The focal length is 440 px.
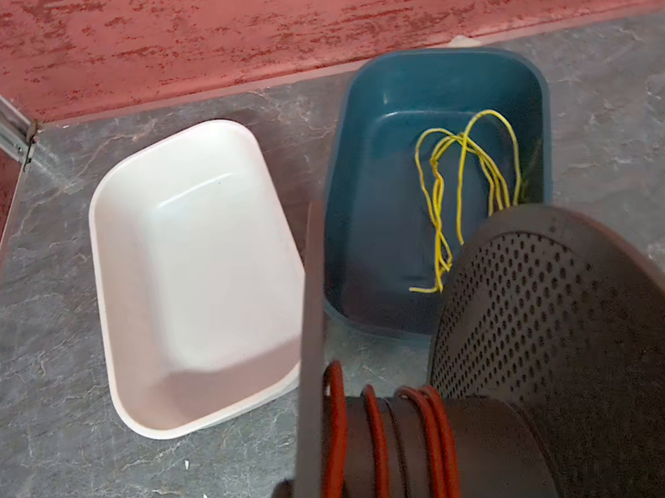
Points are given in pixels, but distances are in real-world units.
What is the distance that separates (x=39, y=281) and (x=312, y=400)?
47.5cm

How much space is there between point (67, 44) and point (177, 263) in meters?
0.27

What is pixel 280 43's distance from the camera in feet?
1.60

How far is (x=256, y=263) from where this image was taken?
404 millimetres

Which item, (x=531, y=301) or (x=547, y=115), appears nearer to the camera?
(x=531, y=301)

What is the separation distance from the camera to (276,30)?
0.47 meters

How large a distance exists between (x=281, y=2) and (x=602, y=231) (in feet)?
1.41

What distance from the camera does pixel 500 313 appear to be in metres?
0.14

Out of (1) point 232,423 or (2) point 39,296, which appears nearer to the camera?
(1) point 232,423

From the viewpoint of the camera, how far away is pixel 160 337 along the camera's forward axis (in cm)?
38.8

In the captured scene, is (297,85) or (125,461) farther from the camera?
(297,85)

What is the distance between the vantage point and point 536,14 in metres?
0.48

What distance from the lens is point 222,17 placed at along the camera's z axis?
453mm

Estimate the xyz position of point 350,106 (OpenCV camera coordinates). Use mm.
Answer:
(15, -118, 391)

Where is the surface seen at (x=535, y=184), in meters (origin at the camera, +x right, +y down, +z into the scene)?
(0.152, -0.045, 0.339)

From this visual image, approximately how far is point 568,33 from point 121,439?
0.56 meters

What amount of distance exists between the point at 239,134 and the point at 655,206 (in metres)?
0.35

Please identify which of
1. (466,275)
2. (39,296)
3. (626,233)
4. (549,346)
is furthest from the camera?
(39,296)

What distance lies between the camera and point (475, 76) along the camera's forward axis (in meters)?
0.40

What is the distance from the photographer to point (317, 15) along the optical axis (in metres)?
0.46

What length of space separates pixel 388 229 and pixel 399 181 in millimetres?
48

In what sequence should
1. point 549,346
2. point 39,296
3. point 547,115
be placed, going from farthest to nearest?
point 39,296
point 547,115
point 549,346

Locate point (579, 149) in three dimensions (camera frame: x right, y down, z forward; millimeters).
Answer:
(219, -82, 404)
